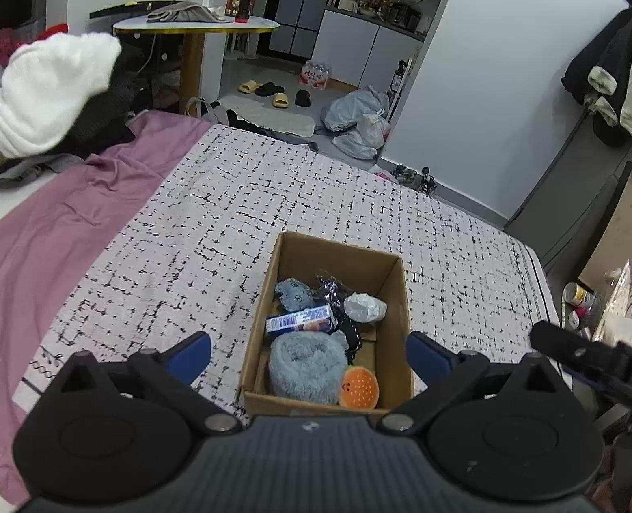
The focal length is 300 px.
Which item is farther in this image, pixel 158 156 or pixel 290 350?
pixel 158 156

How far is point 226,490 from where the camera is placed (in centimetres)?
3.9

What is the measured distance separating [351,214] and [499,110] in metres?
1.26

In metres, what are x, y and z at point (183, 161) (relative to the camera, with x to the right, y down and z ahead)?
(-0.274, -0.199, 0.566)

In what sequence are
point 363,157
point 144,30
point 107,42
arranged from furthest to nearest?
point 363,157 → point 144,30 → point 107,42

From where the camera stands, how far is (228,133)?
664mm

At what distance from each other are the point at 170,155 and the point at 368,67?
91.08 inches

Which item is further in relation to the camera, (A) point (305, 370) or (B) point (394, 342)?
(B) point (394, 342)

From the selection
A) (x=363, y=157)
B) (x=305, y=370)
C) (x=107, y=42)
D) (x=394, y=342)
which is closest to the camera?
(x=305, y=370)

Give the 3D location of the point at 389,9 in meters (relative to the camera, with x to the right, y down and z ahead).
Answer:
(0.677, -2.244, 2.003)

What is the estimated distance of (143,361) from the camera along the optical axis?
0.261ft

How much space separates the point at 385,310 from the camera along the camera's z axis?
36.1 cm

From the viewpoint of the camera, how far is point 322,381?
10.19 inches

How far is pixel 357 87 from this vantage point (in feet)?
7.84

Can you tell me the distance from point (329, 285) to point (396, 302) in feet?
0.28

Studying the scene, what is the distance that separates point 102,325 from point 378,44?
2.69 metres

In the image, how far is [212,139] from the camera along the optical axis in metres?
0.63

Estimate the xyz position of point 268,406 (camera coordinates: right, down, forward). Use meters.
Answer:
(-0.040, 0.127, 0.232)

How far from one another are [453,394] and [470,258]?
595 mm

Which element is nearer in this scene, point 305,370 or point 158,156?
point 305,370

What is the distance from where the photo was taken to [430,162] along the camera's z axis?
1536mm

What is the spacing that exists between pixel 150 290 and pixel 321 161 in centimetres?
47.4

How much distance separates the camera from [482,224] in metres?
0.69
